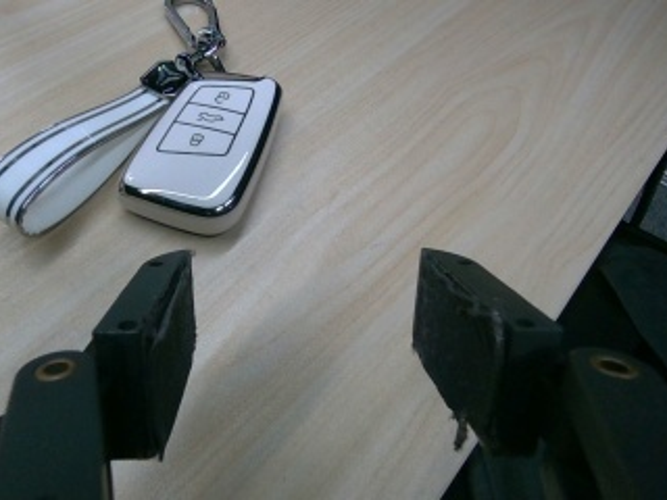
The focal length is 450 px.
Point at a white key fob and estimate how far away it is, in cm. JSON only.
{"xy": [192, 171], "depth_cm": 14.2}
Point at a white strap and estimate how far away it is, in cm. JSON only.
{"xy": [44, 178], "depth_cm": 13.2}
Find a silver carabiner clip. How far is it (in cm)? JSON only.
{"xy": [205, 42], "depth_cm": 19.1}
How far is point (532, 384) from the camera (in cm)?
6.8
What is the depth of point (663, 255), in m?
0.318
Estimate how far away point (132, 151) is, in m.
0.163
